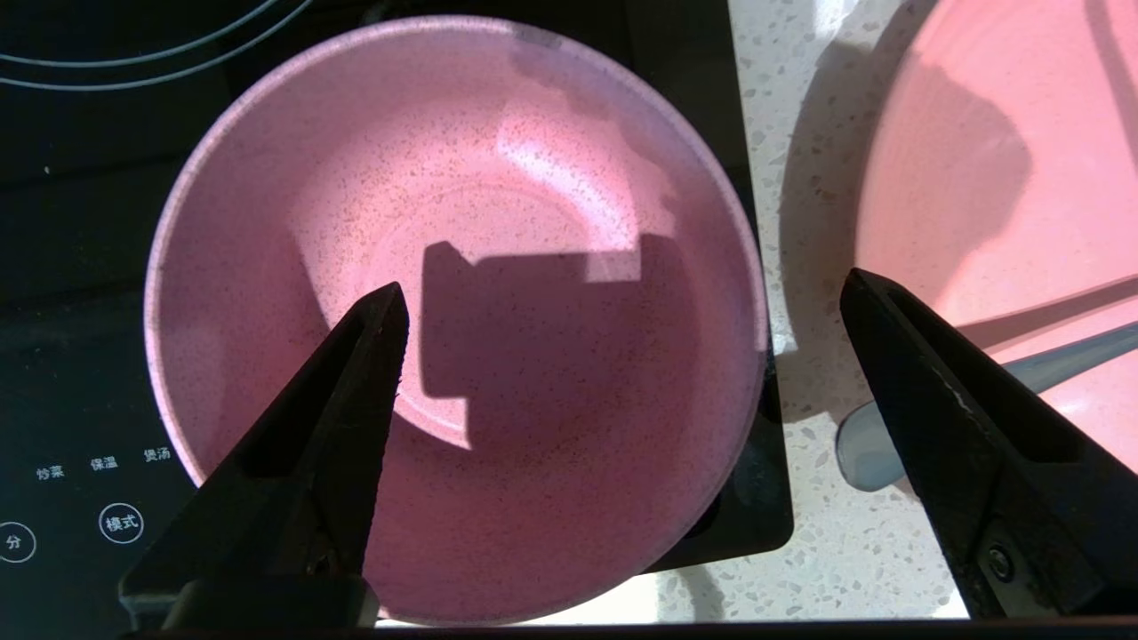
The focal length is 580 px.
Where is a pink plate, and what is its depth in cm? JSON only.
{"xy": [1005, 160], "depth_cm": 16.1}
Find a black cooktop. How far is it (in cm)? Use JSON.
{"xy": [81, 268], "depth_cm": 16.1}
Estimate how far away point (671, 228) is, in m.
0.138
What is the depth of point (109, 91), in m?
0.156
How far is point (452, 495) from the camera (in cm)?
15.4
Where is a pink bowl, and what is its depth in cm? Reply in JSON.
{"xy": [498, 179], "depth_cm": 15.4}
